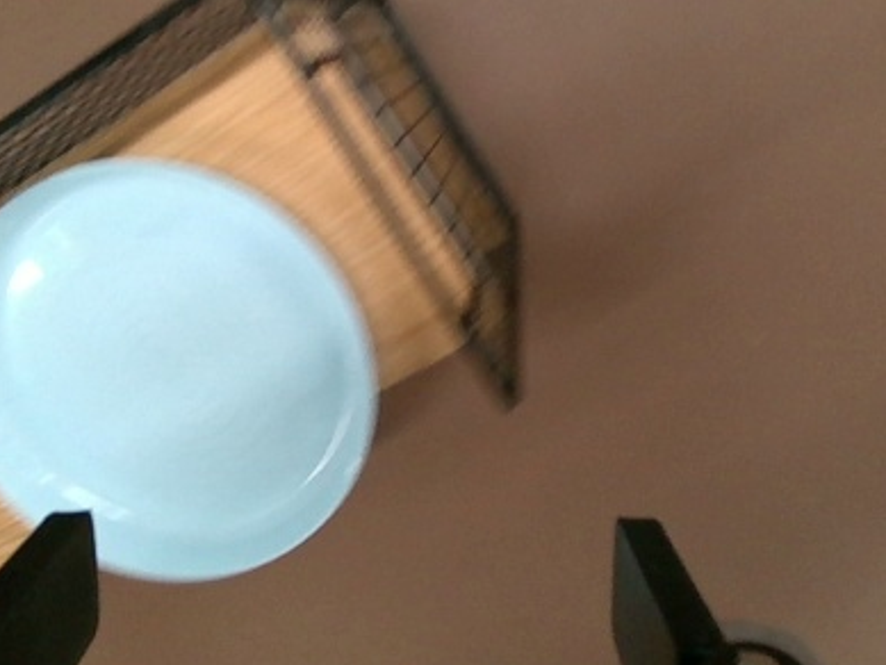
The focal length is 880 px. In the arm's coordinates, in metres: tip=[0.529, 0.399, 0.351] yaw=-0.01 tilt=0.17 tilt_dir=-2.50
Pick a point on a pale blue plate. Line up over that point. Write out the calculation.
Pale blue plate: pixel (156, 347)
Spot straight below the gripper: (456, 263)
Offset right in the image ≈ -0.126 m
Offset up in the image ≈ -0.038 m
Image right, in the arm's axes = (cos(yaw), sin(yaw)) = (cos(-0.01), sin(-0.01)) = (1.000, -0.010)
Image up, in the arm's axes = (-sin(yaw), cos(yaw)) = (0.010, 1.000)
Move = offset right * image right + offset up * image up = -0.126 * (1.000, -0.010) + (-0.038) * (0.010, 1.000) = (-0.126, -0.037) m
New position = tip + move = (0.529, 0.399) + (-0.126, -0.037) = (0.403, 0.362) m
Length of the move = sqrt((-0.126)^2 + (-0.037)^2) = 0.131 m
Lined up before moving (within 0.02 m)? 0.131 >= 0.02, so no
